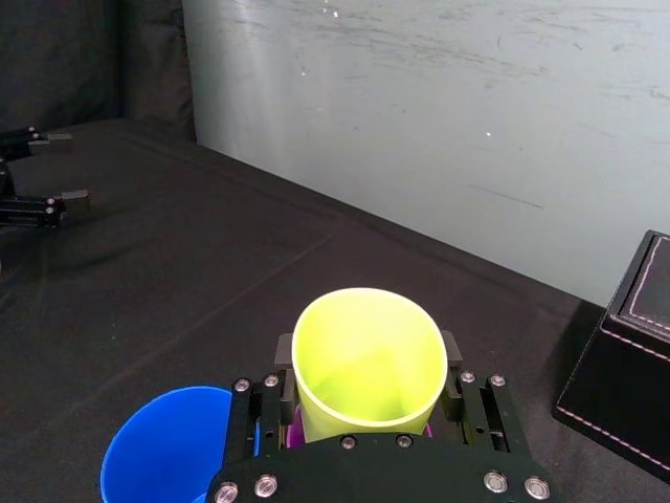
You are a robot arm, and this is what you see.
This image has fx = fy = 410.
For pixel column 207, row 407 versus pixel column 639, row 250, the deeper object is pixel column 639, row 250.
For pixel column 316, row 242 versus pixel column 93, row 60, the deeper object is pixel column 93, row 60.
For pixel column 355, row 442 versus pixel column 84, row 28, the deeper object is pixel column 84, row 28.
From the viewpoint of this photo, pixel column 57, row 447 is 254 mm away.
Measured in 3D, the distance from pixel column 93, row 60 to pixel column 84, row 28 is 49 mm.
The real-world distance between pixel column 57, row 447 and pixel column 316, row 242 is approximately 282 mm.
